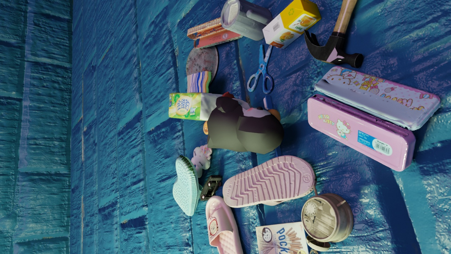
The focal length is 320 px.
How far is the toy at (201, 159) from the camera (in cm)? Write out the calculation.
Edge pixels: (204, 145), (199, 177)
Actual span across the view ≈ 10.2 cm
Span in pixels = √((204 − 199)² + (177 − 145)²) = 32 px
Distance from the camera = focal length × actual span ÷ span in pixels = 320 × 10.2 ÷ 32 = 102.0 cm
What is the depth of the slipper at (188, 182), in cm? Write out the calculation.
Edge pixels: (189, 159), (184, 213)
Actual span across the view ≈ 16.2 cm
Span in pixels = √((189 − 184)² + (213 − 159)²) = 54 px
Distance from the camera = focal length × actual span ÷ span in pixels = 320 × 16.2 ÷ 54 = 96.0 cm
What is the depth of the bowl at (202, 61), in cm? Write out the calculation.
Edge pixels: (212, 46), (212, 80)
Actual span across the view ≈ 11.0 cm
Span in pixels = 80 − 46 = 34 px
Distance from the camera = focal length × actual span ÷ span in pixels = 320 × 11.0 ÷ 34 = 103.5 cm
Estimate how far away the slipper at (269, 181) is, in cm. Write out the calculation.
Edge pixels: (223, 196), (313, 170)
Actual span across the view ≈ 21.4 cm
Span in pixels = √((313 − 223)² + (196 − 170)²) = 94 px
Distance from the camera = focal length × actual span ÷ span in pixels = 320 × 21.4 ÷ 94 = 72.9 cm
